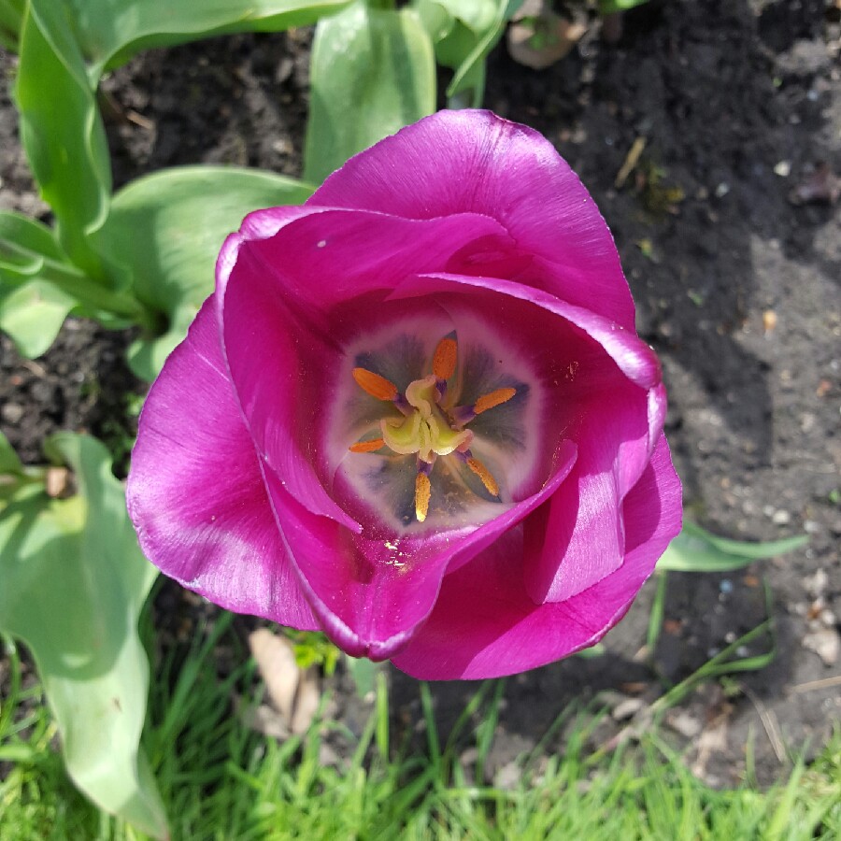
<question>Quick check: width of the flower center, in mm?</question>
<answer>Around 24 millimetres.</answer>
<question>How wide is the fallen leaf fragment near (282, 687), for grasping purposes, in mm?</question>
<answer>Around 21 millimetres.</answer>
<question>Need the closer of the flower center and the tulip petal near (207, 490) to the camera.</question>
<answer>The tulip petal.</answer>
<question>In this picture, how far from the camera is the fallen leaf fragment near (282, 687), in mm?</question>
<answer>Around 314 millimetres.</answer>
